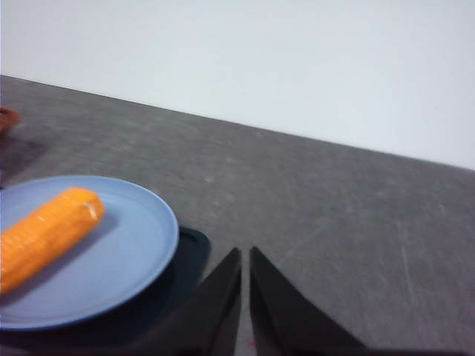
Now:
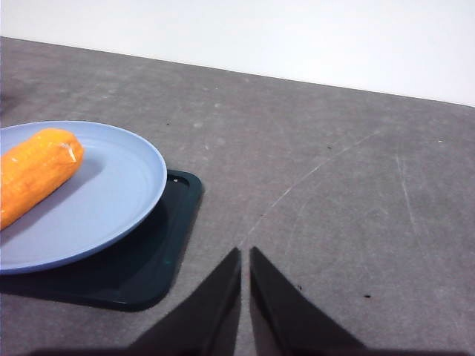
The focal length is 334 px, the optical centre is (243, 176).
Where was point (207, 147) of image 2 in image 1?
[217, 204]
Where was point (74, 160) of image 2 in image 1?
[94, 218]
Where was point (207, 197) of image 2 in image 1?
[213, 256]
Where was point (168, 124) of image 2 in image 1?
[181, 178]
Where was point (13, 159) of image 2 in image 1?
[40, 218]
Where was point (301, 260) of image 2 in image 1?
hidden
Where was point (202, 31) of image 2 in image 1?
[219, 88]
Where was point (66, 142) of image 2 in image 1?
[88, 201]
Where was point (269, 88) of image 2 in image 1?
[278, 143]
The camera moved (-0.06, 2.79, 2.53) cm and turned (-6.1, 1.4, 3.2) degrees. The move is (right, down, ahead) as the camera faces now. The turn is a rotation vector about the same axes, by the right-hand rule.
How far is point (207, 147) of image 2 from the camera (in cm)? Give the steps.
In image 1: (217, 204)
Lens distortion: small
Corrected for the turn = (217, 204) rotated by (6.1, -1.4, -3.2) degrees = (209, 170)
Disparity in y = 170 - 147 = 23 px
Pixels from centre = 170 - 176 = -6 px
Depth = (focal length · move down - pixels from centre · move ahead) / disparity = (334 · 2.79 - (-6) · 2.53) / 23 = (931.86 - (-15.18)) / 23 = 947.04 / 23 = 41.2 cm
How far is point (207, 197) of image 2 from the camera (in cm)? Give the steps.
In image 1: (213, 256)
Lens distortion: small
Corrected for the turn = (213, 256) rotated by (6.1, -1.4, -3.2) degrees = (209, 221)
Disparity in y = 221 - 197 = 24 px
Pixels from centre = 221 - 176 = 45 px
Depth = (focal length · move down - pixels from centre · move ahead) / disparity = (334 · 2.79 - 45 · 2.53) / 24 = (931.86 - 113.85) / 24 = 818.01 / 24 = 34.1 cm
